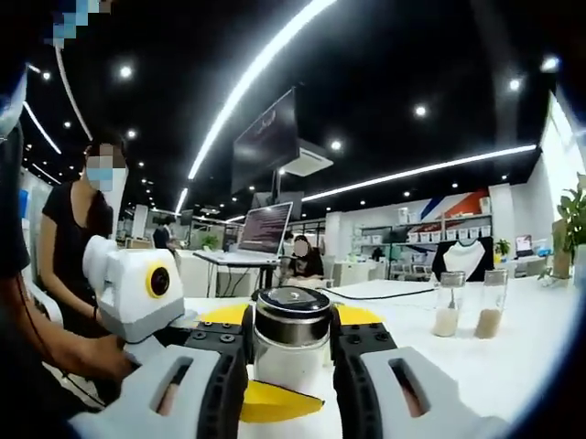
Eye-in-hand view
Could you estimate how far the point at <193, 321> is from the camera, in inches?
Approximately 5.7 inches.

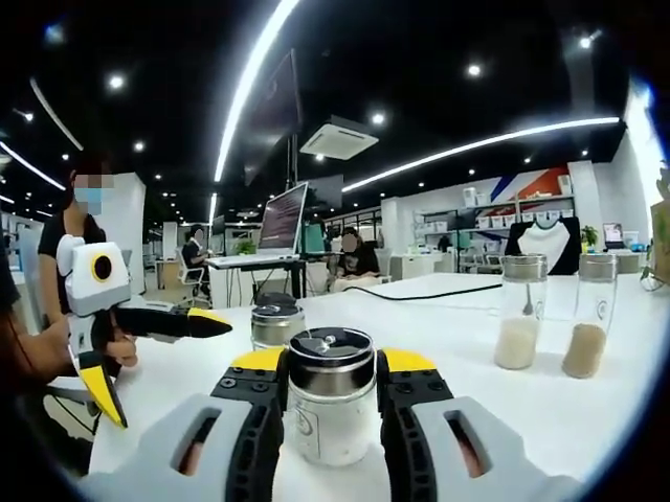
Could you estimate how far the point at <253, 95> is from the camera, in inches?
Approximately 85.5 inches.

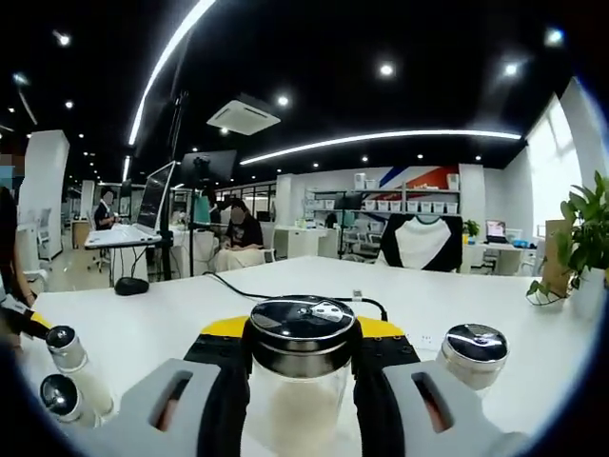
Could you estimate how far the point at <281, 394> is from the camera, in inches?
Approximately 3.1 inches.

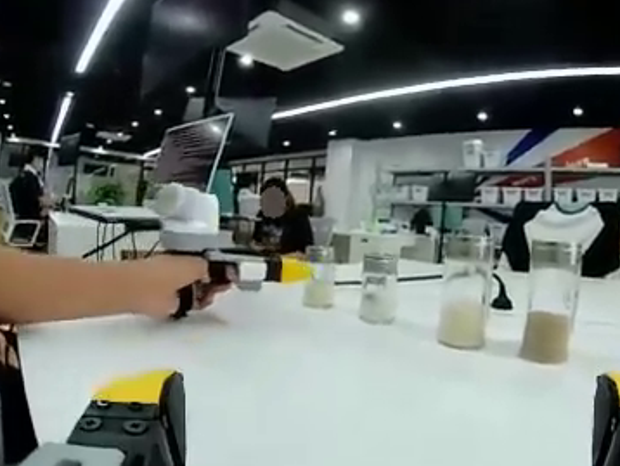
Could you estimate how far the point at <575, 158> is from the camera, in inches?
Approximately 158.9 inches.

